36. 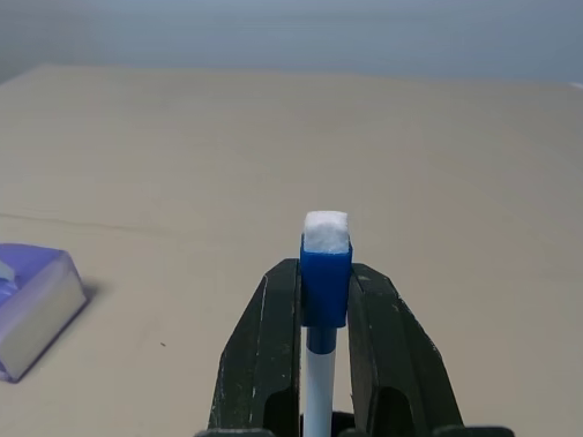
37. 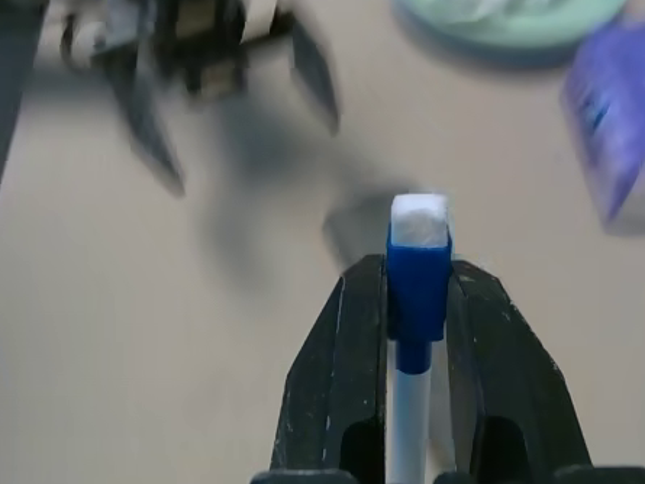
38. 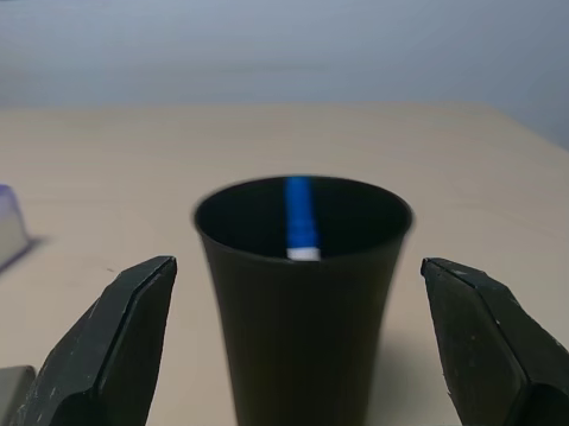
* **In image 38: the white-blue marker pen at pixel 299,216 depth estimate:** 21.1 cm.
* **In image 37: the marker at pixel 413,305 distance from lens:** 11.8 cm.
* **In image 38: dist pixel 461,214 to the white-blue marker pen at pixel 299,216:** 30.7 cm.
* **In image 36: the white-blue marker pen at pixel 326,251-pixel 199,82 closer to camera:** The white-blue marker pen at pixel 326,251.
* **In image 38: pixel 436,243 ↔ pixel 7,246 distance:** 36.5 cm.
